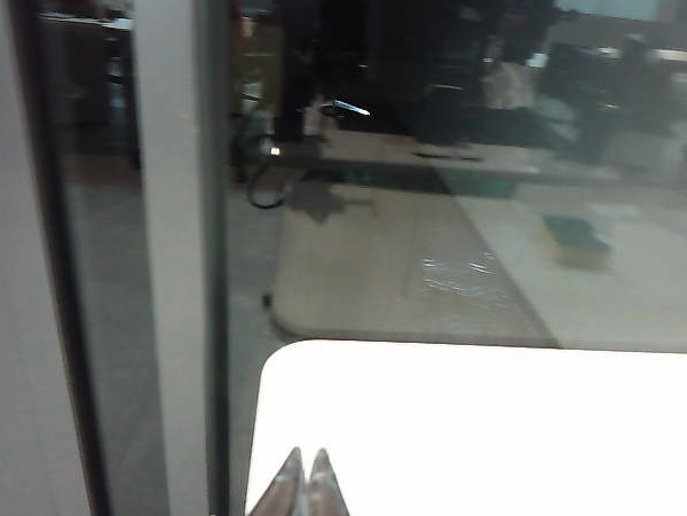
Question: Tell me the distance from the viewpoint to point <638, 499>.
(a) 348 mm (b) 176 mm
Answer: a

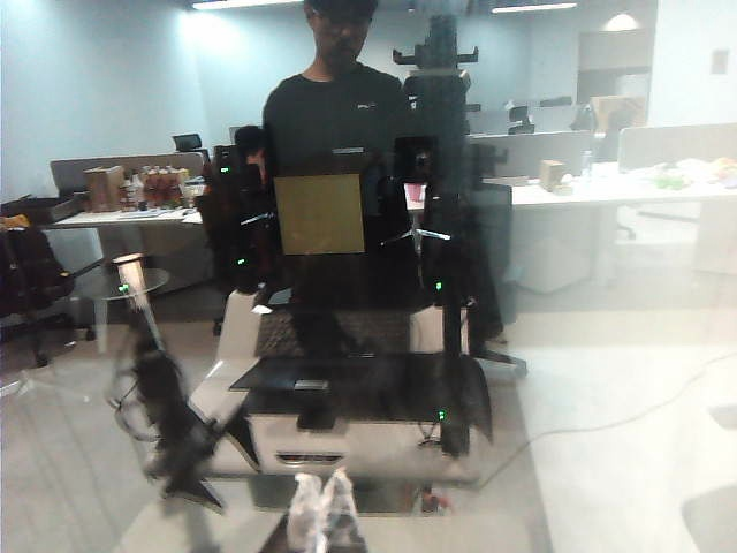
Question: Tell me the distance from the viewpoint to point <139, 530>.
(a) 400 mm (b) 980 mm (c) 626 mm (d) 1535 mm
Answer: b

